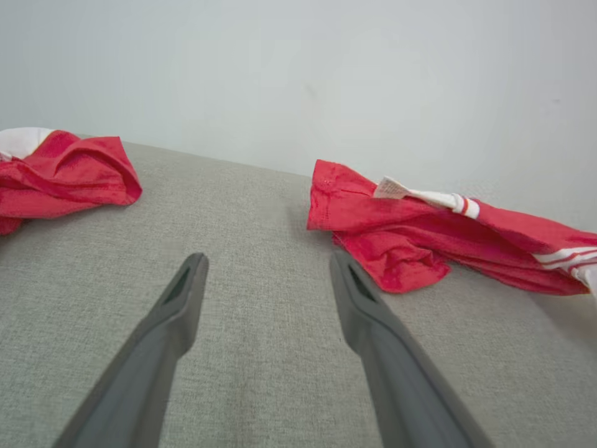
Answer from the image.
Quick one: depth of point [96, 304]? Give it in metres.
0.172m

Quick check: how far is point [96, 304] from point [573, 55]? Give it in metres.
0.936m

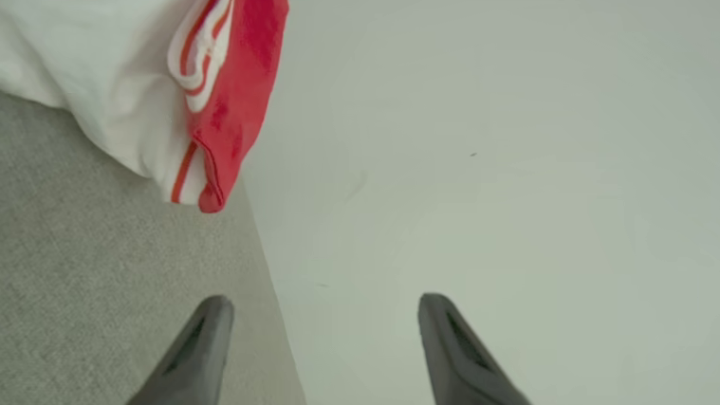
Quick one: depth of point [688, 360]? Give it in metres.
0.761m

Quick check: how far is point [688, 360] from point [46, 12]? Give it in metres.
0.933m

